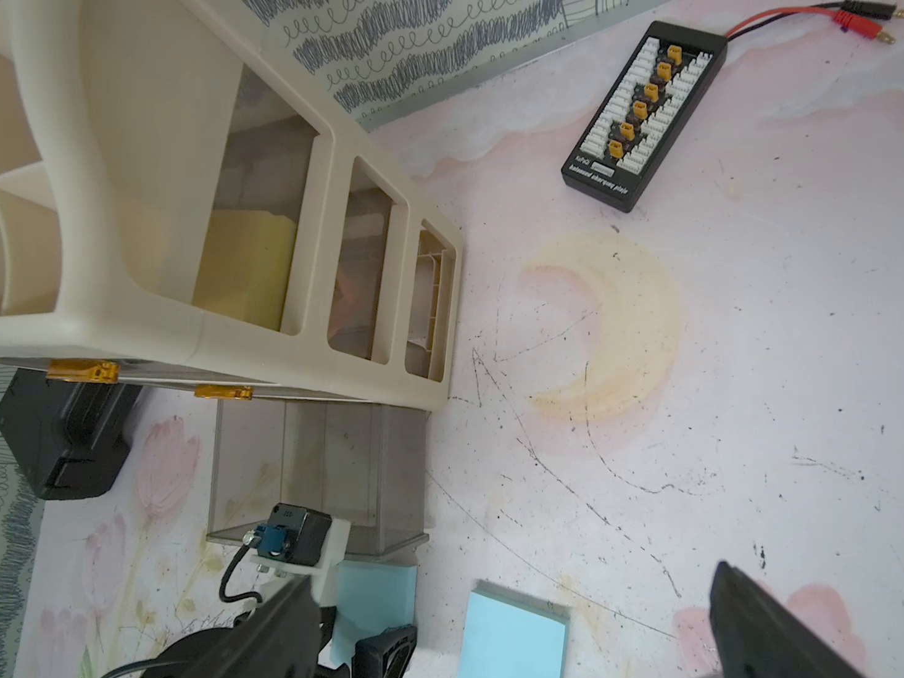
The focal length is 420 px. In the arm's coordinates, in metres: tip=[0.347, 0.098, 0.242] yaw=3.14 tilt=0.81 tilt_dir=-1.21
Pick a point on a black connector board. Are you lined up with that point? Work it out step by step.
Black connector board: pixel (679, 57)
Where the gripper would land if lowered straight down: (622, 527)
Gap right in the image ≈ 0.069 m
Gap up in the image ≈ 0.338 m
Image right, in the arm's axes = (cos(yaw), sin(yaw)) = (cos(3.14), sin(3.14)) = (-1.000, 0.002)
Image up, in the arm's axes = (-sin(yaw), cos(yaw)) = (-0.002, -1.000)
Move = gap right · image right + gap up · image up = 0.069 · (-1.000, 0.002) + 0.338 · (-0.002, -1.000) = (-0.070, -0.338) m
New position = tip + move = (0.347, 0.098) + (-0.070, -0.338) = (0.277, -0.240) m
Distance to move = √((-0.070)² + (-0.338)²) = 0.345 m
Lined up (within 0.02 m)? 0.345 ≥ 0.02, so no
